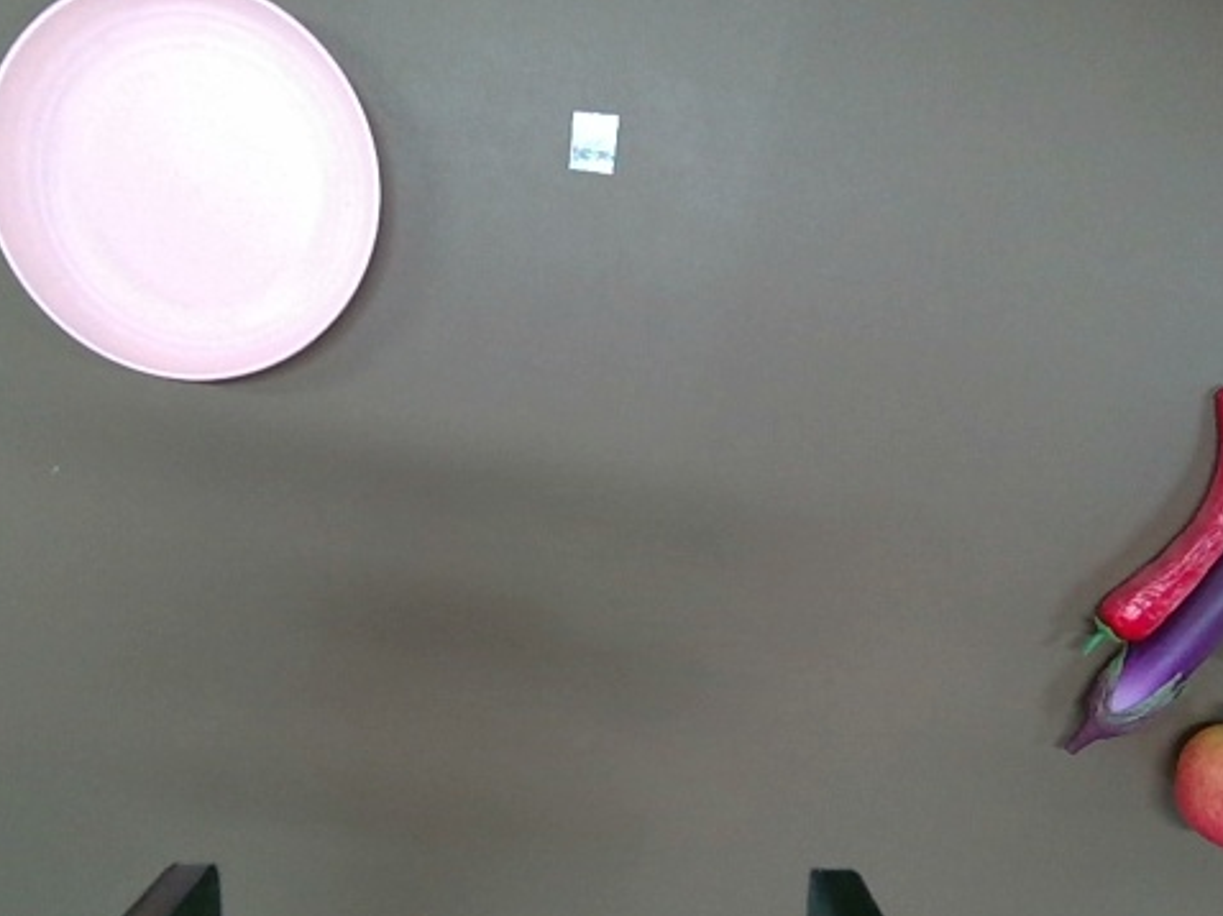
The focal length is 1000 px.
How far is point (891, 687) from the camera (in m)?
0.615
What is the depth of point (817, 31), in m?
0.521
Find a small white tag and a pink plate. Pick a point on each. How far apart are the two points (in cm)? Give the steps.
Small white tag: pixel (592, 152), depth ≈ 53.1 cm
Pink plate: pixel (182, 170), depth ≈ 52.1 cm
Difference across the image ≈ 21.7 cm
Depth difference = 53.1 − 52.1 = 1.0 cm
Straight-line distance = √(difference across the image² + depth difference²) = √(21.7² + 1.0²) = 21.7 cm
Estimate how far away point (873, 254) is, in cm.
55.1
